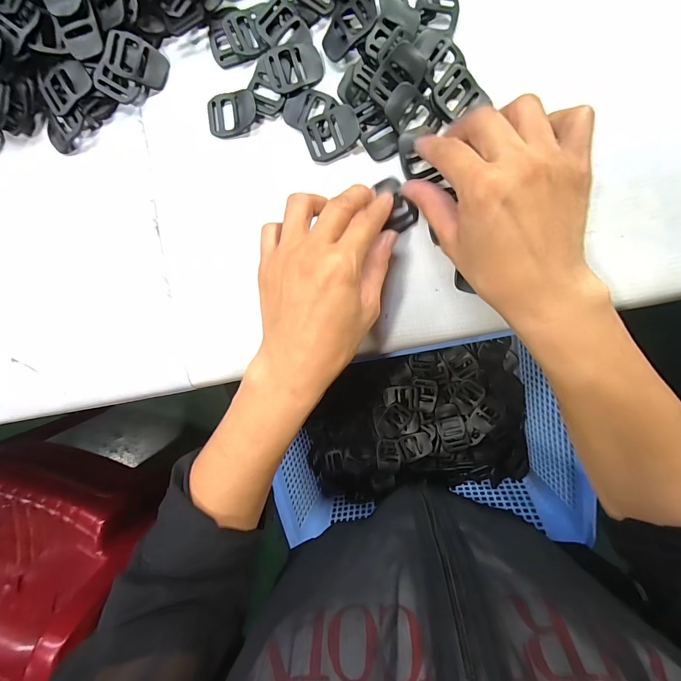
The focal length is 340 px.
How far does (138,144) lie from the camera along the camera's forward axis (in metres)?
0.264

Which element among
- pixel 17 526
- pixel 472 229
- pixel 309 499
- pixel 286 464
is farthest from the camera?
pixel 17 526

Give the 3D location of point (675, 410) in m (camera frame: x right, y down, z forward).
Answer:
(0.196, 0.041, 0.201)

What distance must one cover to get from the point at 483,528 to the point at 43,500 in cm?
77.3

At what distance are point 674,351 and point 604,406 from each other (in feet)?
1.870

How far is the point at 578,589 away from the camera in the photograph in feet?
0.628

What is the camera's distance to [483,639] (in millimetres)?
166

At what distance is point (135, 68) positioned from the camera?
25.0cm

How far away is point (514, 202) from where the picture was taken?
169 mm

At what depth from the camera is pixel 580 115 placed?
0.578 feet

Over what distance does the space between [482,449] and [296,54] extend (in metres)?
0.402

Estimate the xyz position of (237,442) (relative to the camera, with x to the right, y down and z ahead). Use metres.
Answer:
(-0.065, 0.064, 0.216)

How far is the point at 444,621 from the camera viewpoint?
17.6 centimetres

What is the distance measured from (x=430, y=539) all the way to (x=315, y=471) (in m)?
0.216

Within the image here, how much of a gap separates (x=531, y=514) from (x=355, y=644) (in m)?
0.270

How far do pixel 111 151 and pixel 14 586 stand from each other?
0.894 meters

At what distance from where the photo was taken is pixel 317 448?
1.395 feet

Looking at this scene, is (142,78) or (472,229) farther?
(142,78)

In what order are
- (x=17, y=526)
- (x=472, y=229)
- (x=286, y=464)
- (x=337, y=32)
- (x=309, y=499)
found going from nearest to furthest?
(x=472, y=229), (x=337, y=32), (x=286, y=464), (x=309, y=499), (x=17, y=526)

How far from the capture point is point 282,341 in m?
0.201

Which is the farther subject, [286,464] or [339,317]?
[286,464]

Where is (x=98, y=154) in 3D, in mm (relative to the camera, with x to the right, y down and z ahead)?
(-191, -146, 271)
